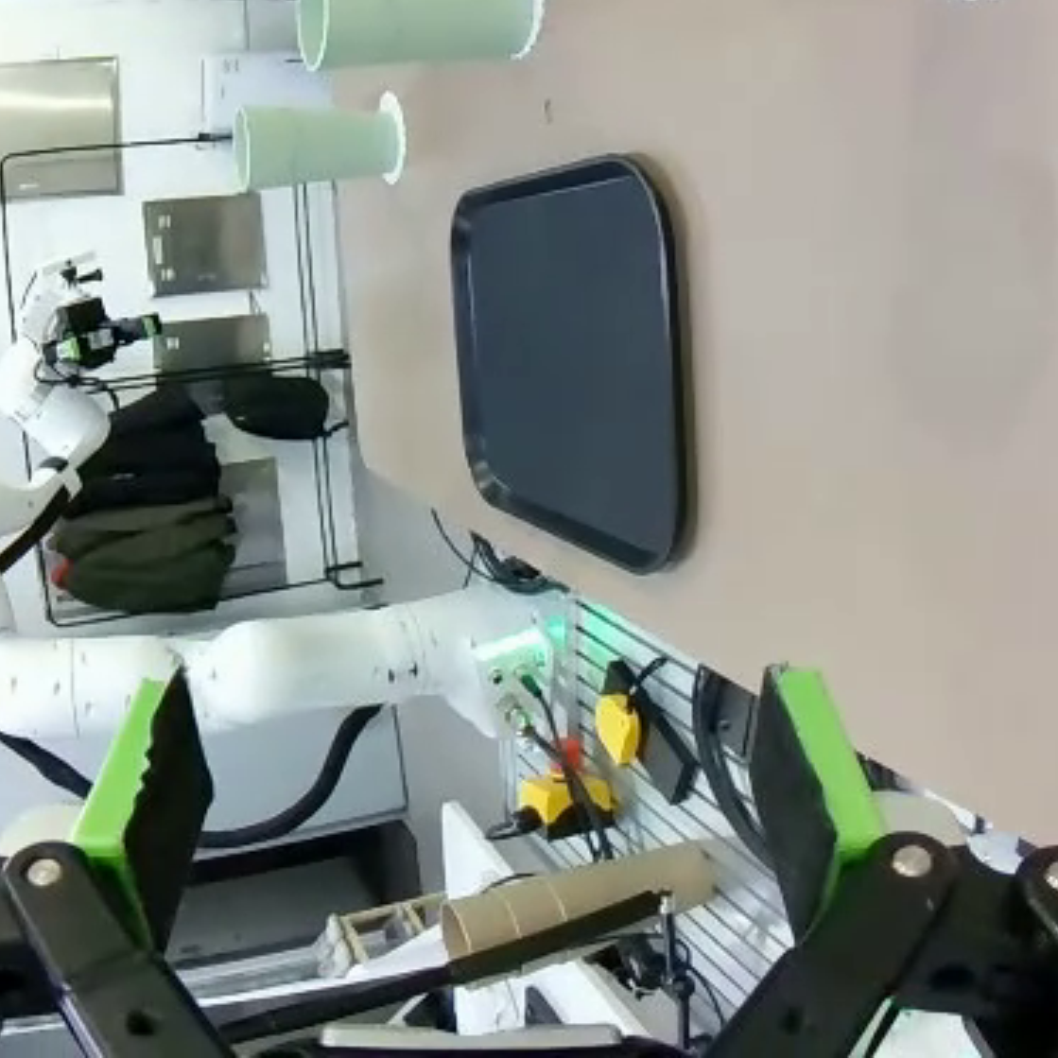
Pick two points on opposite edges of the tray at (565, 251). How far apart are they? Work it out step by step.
Real size ≈ 26.5 cm
Opposite edges: (556, 169), (585, 548)
Size in pixels = √((585 - 556)² + (548 - 169)²) = 380 px
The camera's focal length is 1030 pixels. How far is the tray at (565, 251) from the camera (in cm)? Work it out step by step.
Depth = focal length · real size / size in pixels = 1030 · 26.5 / 380 = 71.8 cm
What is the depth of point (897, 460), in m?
0.436
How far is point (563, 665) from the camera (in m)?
1.111
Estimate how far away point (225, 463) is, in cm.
447.1
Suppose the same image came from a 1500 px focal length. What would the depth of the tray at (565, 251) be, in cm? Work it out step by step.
Depth = focal length · real size / size in pixels = 1500 · 26.5 / 380 = 104.6 cm
